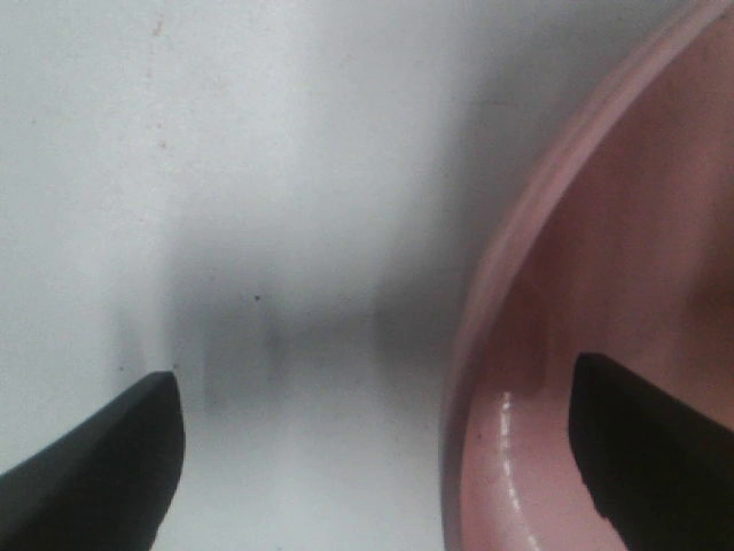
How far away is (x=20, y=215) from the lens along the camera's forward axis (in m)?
0.113

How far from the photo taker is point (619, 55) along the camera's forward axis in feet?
0.368

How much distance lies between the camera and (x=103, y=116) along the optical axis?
0.360ft

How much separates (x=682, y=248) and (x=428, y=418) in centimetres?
6.4

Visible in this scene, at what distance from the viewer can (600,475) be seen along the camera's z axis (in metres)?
0.095

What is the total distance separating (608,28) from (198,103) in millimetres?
79

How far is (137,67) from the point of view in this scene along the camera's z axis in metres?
0.108

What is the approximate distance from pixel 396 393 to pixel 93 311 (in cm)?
6.6

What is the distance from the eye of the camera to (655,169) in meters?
0.114

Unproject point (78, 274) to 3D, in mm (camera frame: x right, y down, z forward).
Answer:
(-58, 4, 117)

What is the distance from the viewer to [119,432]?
85mm

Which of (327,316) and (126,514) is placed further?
(327,316)

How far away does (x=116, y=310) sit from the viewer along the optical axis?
0.390ft

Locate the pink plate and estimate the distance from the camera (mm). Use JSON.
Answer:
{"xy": [642, 229], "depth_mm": 117}

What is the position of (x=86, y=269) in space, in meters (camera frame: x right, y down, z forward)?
(-0.057, 0.003, 0.116)

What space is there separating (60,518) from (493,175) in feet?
0.299

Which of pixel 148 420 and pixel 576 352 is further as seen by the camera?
pixel 576 352
